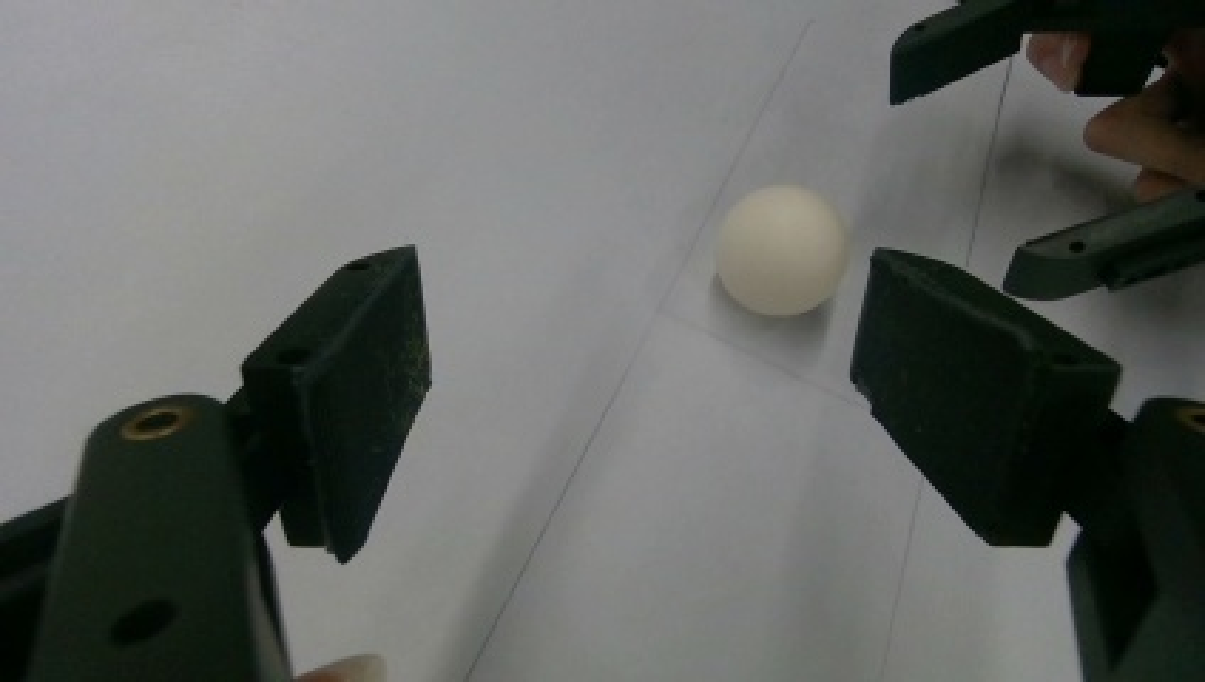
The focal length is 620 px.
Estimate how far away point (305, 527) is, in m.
0.079
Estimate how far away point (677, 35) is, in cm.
28.0
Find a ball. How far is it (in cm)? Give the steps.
Location: (780, 248)
Edges: (714, 251), (848, 251)
Size in the image = 848 - 714 = 134 px
True size ≈ 3.9 cm
Depth = focal length * true size / size in the image = 620 * 3.9 / 134 = 18.0 cm
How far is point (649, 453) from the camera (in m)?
0.174
